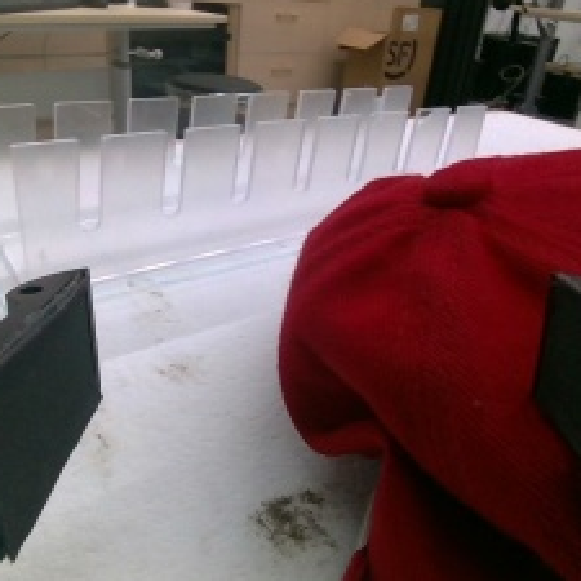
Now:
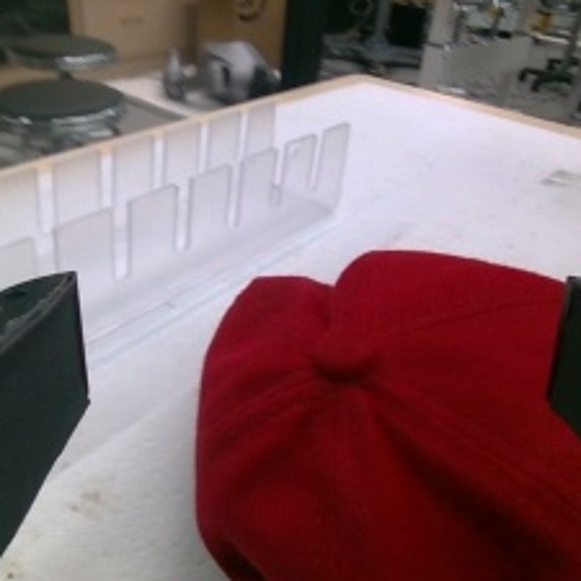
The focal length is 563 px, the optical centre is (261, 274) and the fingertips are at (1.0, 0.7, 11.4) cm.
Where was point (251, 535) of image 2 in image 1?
[332, 328]
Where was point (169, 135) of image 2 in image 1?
[304, 96]
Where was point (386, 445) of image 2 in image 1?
[489, 258]
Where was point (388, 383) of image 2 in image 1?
[500, 211]
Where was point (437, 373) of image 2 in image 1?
[557, 205]
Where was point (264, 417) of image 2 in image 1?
[362, 239]
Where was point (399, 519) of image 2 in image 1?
[496, 315]
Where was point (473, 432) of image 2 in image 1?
out of view
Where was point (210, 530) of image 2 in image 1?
[289, 343]
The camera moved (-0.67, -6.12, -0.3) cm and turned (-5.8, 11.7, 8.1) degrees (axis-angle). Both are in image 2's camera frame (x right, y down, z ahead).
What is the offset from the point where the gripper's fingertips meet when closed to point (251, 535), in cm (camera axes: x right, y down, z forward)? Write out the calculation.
Same point in image 1: (332, 328)
Lens distortion: small
With the camera's turn undone = (332, 328) rotated by (5.8, -11.7, -8.1) degrees = (220, 268)
Parallax in y = 268 - 535 = -267 px
Pixels from centre = 268 - 274 = -6 px
Depth = (focal length * move down - pixels from centre * move ahead) / parallax = (563 * (-6.12) - (-6) * (-0.3)) / (-267) = (-3445.56 - 1.8) / (-267) = -3447.36 / (-267) = 12.9 cm
Right of the camera = (x - centre x) * depth / focal length = (251 - 261) * 12.9 / 563 = -0.2 cm
Down from the camera = (y - centre y) * depth / focal length = (535 - 274) * 12.9 / 563 = 6.0 cm
Offset = (right, down, depth) - fingertips = (-0.2, 6.0, 12.9) - (1.0, 0.7, 11.4) = (-1.2, 5.3, 1.5) cm
Would the fingertips close on that exact spot? no
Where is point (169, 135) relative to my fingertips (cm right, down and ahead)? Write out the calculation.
Same point in image 1: (304, 96)
Lens distortion: small
With the camera's turn undone = (304, 96) rotated by (5.8, -11.7, -8.1) degrees = (157, 33)
Parallax in y = 33 - 135 = -102 px
Pixels from centre = 33 - 274 = -241 px
Depth = (focal length * move down - pixels from centre * move ahead) / parallax = (563 * (-6.12) - (-241) * (-0.3)) / (-102) = (-3445.56 - 72.3) / (-102) = -3517.86 / (-102) = 34.5 cm
Right of the camera = (x - centre x) * depth / focal length = (169 - 261) * 34.5 / 563 = -5.6 cm
Down from the camera = (y - centre y) * depth / focal length = (135 - 274) * 34.5 / 563 = -8.5 cm
Offset = (right, down, depth) - fingertips = (-5.6, -8.5, 34.5) - (1.0, 0.7, 11.4) = (-6.6, -9.2, 23.1) cm
Would the fingertips close on that exact spot? no
